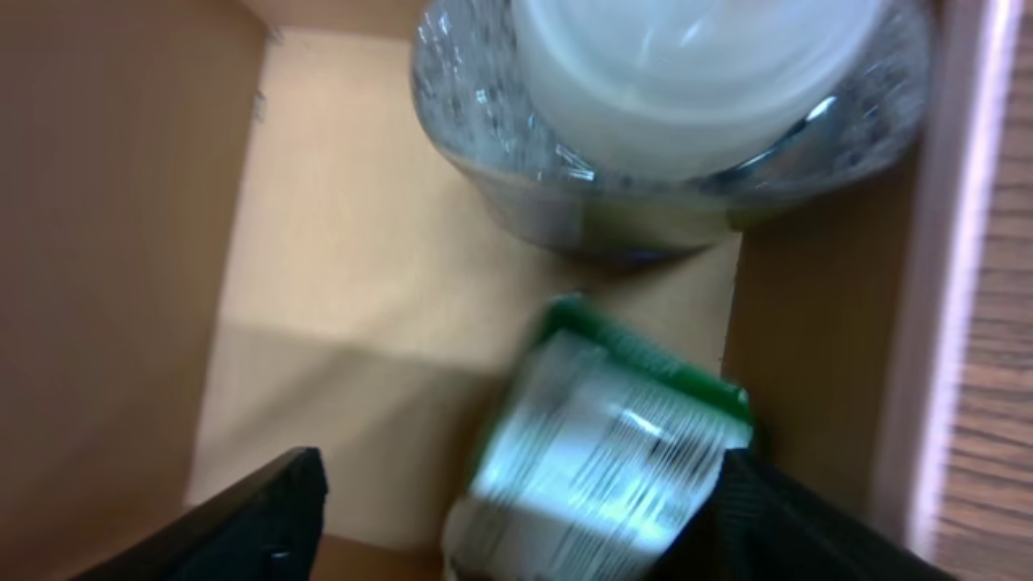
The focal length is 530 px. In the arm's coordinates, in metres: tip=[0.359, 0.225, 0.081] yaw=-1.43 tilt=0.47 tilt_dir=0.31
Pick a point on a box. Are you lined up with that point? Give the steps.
Box: pixel (275, 296)
Going straight down, the gripper lands at: (534, 396)
Error right in the picture ≈ -0.098 m
Error up in the picture ≈ 0.035 m
Picture right, in the arm's axes = (cos(yaw), sin(yaw)) = (cos(-1.43), sin(-1.43)) = (0.140, -0.990)
Picture up, in the arm's axes = (-sin(yaw), cos(yaw)) = (0.990, 0.140)
Move = error right * picture right + error up * picture up = -0.098 * (0.140, -0.990) + 0.035 * (0.990, 0.140) = (0.021, 0.102) m
Goal = tip + move = (0.359, 0.225) + (0.021, 0.102) = (0.380, 0.327) m
Length of the move = sqrt(0.021^2 + 0.102^2) = 0.104 m
Lined up (within 0.02 m)? 0.104 >= 0.02, so no
